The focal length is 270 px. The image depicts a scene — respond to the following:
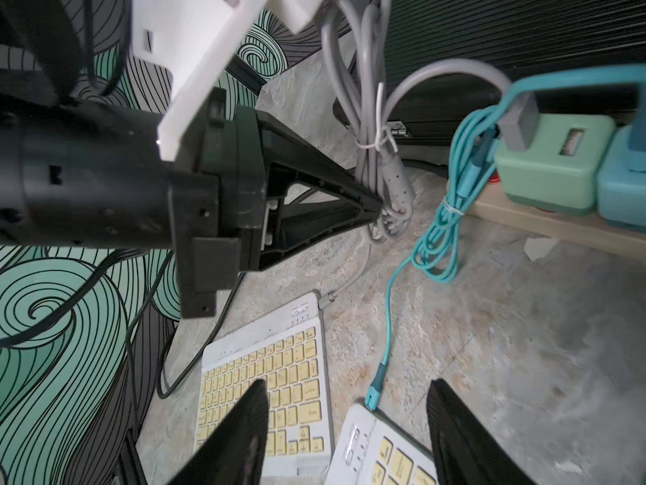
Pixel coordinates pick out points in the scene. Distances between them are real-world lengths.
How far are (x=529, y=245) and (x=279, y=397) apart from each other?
0.852 feet

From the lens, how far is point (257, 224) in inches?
4.18

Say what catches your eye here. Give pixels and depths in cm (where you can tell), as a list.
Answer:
- teal cable (387,328)
- power strip (577,229): 13.7 cm
- tilted yellow keyboard (284,356): 29.7 cm
- grey connector (517,126): 10.6 cm
- grey cable (367,138)
- green charger (553,164): 10.8 cm

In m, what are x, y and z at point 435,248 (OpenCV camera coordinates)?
(0.087, 0.004, 0.203)

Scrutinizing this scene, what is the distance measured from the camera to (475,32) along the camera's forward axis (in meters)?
0.175

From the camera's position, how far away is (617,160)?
0.302 ft

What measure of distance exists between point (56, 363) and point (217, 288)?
55.7 centimetres

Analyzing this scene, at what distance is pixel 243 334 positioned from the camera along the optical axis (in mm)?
365

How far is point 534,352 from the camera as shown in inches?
6.02

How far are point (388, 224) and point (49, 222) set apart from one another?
15.9 centimetres

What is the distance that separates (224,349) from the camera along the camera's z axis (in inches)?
15.17

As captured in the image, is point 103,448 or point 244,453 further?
point 103,448

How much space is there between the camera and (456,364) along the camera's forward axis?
0.181 m

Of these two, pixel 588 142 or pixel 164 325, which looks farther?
pixel 164 325

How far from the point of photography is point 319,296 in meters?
0.290

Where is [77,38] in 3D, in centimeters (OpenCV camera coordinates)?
(-7.8, -6.1, 9.3)

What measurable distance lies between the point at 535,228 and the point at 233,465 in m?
0.190
